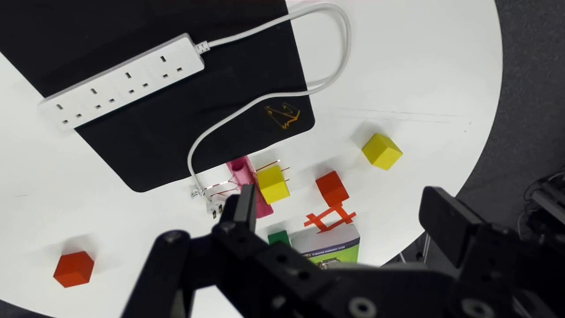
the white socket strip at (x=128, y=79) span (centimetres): 23.3
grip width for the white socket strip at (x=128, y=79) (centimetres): 4.9
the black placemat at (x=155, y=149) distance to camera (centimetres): 52.8
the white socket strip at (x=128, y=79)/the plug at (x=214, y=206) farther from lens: plug
